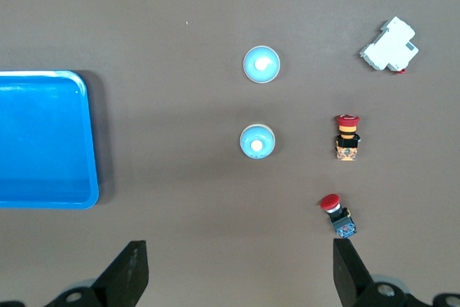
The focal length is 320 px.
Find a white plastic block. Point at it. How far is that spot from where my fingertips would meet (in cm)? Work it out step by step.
Where the fingertips would meet: at (239, 245), depth ≈ 16.4 cm
White plastic block: at (392, 51), depth ≈ 50.8 cm
Ahead = object depth − fingertip depth = 50.8 − 16.4 = 34.4 cm
Right of the fingertips ≈ 22.3 cm
Down from the fingertips ≈ -18.7 cm
Straight-line distance = √(ahead² + right² + down²) = √(34.4² + 22.3² + (-18.7)²) = 45.1 cm
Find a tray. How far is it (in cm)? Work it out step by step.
Location: (45, 145)
Edge pixels: (48, 71), (48, 207)
Apparent span = 207 − 71 = 136 px
Physical span ≈ 26.4 cm
Depth = focal length × physical span / apparent span = 320 × 26.4 / 136 = 62.1 cm
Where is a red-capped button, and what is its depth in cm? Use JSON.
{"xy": [330, 201], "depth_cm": 58.0}
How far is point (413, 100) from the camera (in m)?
0.551
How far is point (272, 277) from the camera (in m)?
0.639
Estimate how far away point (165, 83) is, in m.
0.577
